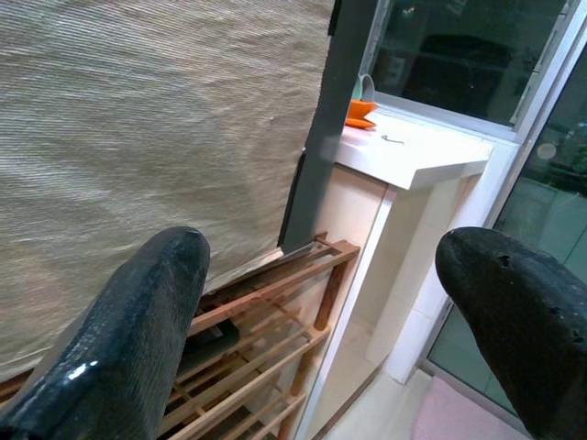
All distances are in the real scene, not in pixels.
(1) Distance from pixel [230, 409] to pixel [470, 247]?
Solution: 0.51 metres
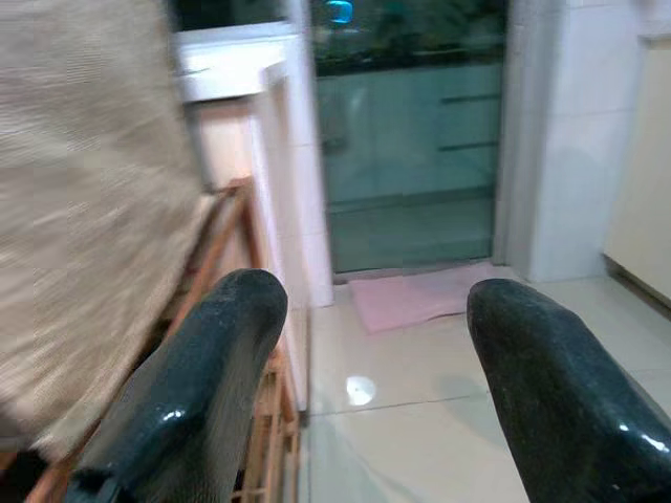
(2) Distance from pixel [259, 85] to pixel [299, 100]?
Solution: 0.51 metres
